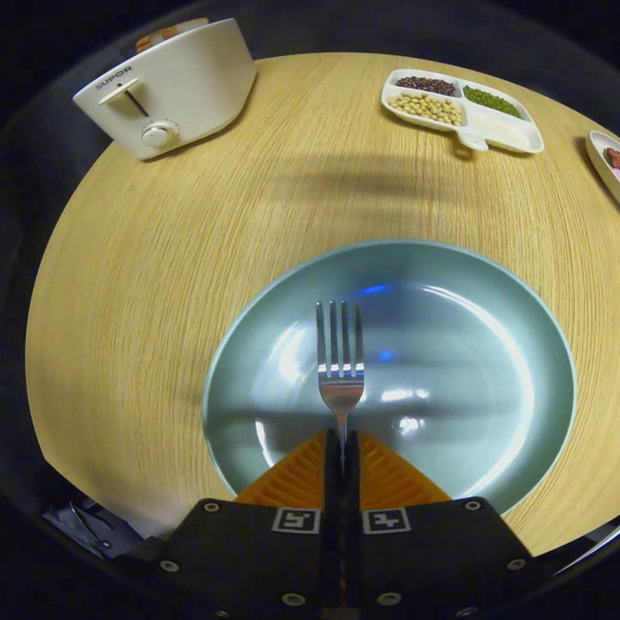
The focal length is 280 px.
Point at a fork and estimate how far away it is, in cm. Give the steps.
Position in the image: (338, 373)
Edge pixels: (319, 386), (363, 384)
Size in pixels = √((363 − 319)² + (386 − 384)²) = 44 px
Real size ≈ 2.3 cm
Depth = focal length × real size / size in pixels = 280 × 2.3 / 44 = 14.6 cm
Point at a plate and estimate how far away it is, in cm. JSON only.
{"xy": [468, 401], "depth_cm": 14.8}
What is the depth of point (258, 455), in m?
0.146
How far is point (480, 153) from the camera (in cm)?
18.2
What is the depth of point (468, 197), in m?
0.176
